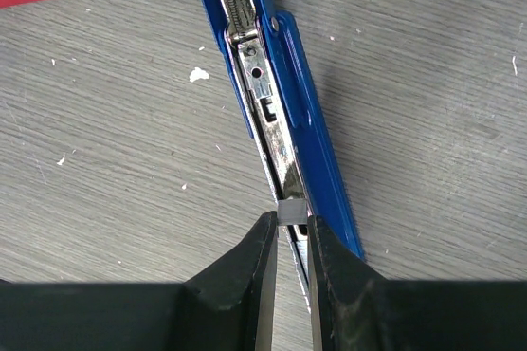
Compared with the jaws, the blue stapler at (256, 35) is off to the left.
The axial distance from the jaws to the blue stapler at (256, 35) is 5.0 cm.
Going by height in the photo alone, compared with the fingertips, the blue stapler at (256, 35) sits higher.
